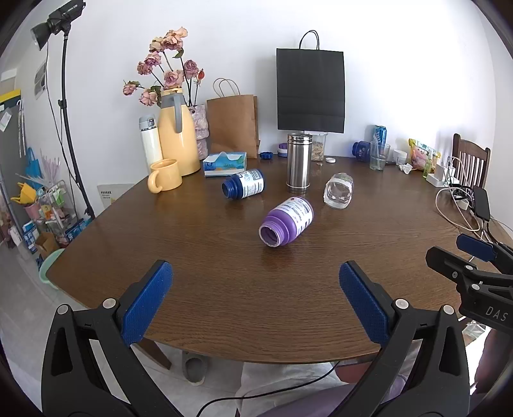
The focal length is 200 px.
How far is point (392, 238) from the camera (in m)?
0.327
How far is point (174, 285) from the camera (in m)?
0.266
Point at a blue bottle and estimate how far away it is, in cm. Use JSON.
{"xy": [244, 183], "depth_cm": 45.5}
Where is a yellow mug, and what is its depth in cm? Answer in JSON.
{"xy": [164, 175], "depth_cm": 53.1}
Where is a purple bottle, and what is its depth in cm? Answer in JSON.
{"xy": [286, 221], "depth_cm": 31.1}
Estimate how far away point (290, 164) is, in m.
0.485
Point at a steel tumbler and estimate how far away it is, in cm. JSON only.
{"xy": [299, 163], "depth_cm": 47.2}
